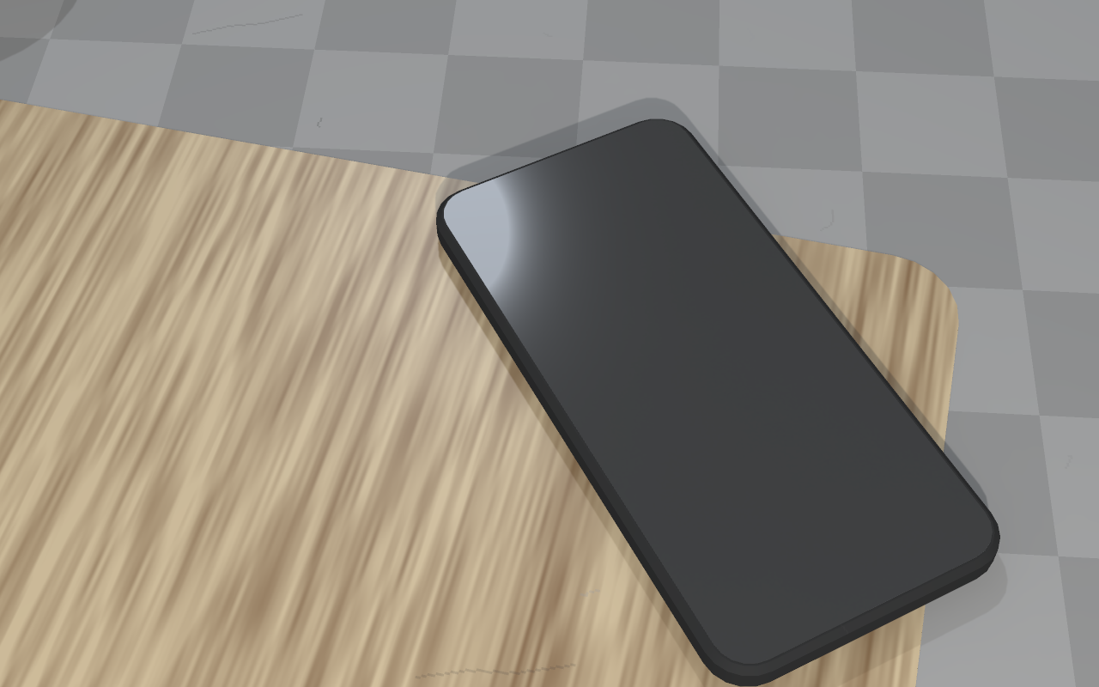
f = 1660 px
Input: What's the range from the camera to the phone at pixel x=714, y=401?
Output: It's 37.7 cm away.
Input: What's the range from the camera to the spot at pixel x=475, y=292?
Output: It's 40.2 cm away.
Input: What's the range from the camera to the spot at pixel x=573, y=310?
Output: It's 39.4 cm away.
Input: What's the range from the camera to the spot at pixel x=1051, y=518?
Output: It's 36.8 cm away.
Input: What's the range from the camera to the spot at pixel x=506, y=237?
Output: It's 40.8 cm away.
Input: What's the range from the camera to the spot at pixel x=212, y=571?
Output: It's 36.2 cm away.
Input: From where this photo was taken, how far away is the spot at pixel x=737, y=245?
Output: 40.5 cm from the camera.
